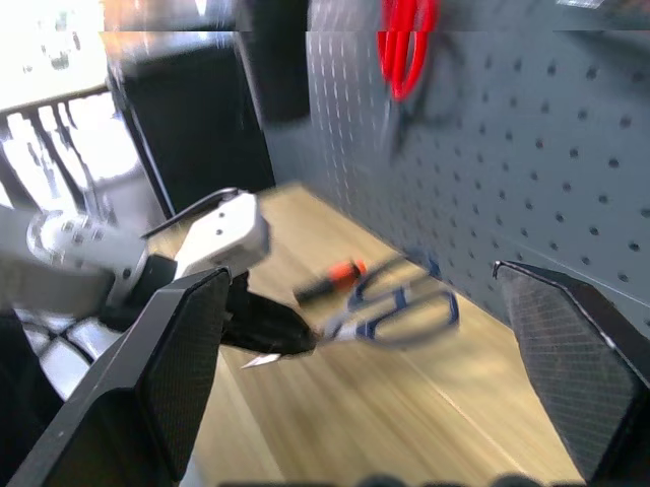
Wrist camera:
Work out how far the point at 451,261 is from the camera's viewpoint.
0.436 metres
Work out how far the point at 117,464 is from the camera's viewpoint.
0.062 metres
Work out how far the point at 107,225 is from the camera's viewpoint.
0.263 metres
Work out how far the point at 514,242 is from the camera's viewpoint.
0.348 metres
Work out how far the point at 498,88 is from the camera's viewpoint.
0.290 metres
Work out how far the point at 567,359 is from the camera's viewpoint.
0.077 metres
